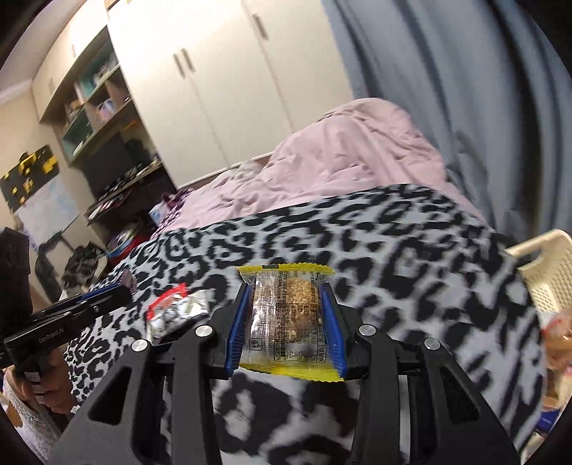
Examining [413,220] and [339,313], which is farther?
[413,220]

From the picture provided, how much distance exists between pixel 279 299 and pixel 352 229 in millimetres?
174

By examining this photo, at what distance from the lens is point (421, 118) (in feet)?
1.957

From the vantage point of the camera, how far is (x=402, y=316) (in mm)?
151

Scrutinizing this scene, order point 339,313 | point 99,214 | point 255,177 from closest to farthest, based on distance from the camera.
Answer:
point 339,313
point 255,177
point 99,214

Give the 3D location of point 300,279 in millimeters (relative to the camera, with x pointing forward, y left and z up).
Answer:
(116, -9, -24)

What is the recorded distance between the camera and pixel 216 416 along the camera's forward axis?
129mm

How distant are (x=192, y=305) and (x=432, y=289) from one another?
0.798 ft

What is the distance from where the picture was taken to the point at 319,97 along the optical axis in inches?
39.82

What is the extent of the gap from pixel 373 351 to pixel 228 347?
5.2cm

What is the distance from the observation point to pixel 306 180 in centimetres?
73.7

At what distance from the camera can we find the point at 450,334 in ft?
0.392

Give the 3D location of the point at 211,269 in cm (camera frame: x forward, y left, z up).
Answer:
(28.1, 9.7, -4.6)

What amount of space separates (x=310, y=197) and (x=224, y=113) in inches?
35.75

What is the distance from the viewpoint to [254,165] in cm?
112.8

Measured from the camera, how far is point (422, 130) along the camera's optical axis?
0.629 meters

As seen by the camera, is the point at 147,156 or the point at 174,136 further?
the point at 147,156

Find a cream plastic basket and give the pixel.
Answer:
(547, 272)
